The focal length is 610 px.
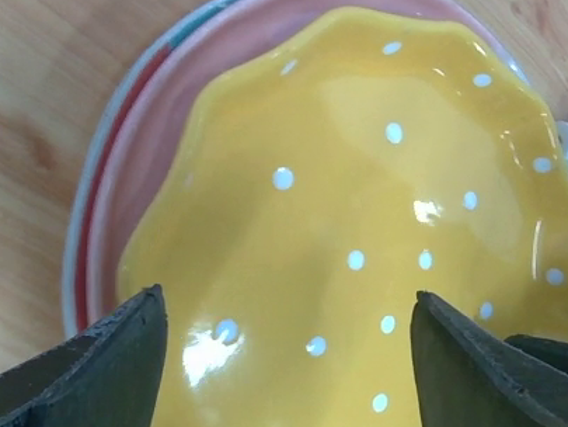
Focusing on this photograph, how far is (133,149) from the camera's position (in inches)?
6.73

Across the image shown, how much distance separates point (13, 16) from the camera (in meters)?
0.198

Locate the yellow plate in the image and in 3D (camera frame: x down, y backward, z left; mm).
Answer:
[362, 254], at (14, -210, -27)

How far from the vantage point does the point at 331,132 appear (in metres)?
0.202

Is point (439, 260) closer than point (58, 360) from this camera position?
No

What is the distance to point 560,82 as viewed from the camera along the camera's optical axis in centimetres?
34.0

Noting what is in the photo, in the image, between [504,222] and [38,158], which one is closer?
[38,158]

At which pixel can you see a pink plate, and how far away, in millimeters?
(152, 114), 173 millimeters

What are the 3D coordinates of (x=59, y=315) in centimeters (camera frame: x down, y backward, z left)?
(3.5, -20.9, 7.7)

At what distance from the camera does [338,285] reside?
20.5 centimetres

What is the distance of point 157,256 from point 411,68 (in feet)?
0.367

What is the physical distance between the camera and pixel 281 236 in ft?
0.634

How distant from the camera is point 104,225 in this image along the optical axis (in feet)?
0.550

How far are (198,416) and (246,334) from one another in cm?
2.8

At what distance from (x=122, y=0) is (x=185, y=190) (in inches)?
3.36

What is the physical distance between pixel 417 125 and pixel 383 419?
10.7 cm

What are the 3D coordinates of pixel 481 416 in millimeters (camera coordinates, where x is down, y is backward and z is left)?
(32, -94, -31)

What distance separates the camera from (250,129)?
0.187 m
